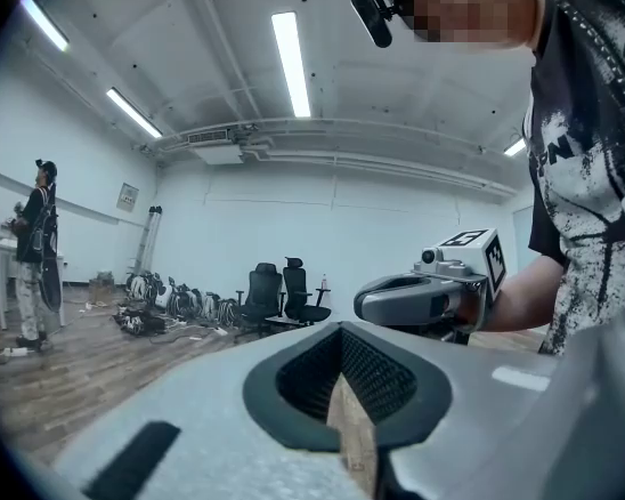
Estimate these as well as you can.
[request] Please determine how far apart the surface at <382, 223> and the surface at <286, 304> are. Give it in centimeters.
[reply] 206.6 centimeters
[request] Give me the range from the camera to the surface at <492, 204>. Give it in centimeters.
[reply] 246.4 centimeters
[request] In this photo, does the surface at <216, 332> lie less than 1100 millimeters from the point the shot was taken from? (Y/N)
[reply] N
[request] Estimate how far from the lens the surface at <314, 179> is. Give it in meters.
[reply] 3.114 meters
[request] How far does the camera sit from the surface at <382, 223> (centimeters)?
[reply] 282.0 centimeters
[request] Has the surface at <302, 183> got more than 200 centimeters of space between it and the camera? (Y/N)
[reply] Y
